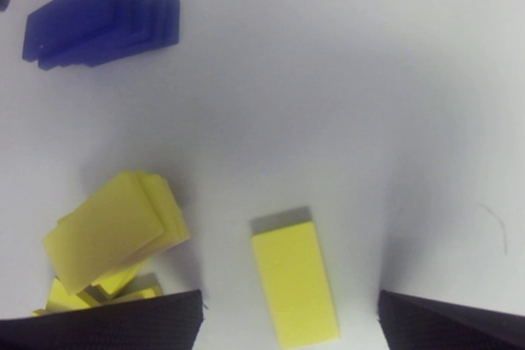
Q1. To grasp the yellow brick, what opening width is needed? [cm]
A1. 2.1 cm

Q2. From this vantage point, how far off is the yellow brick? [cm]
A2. 11.3 cm

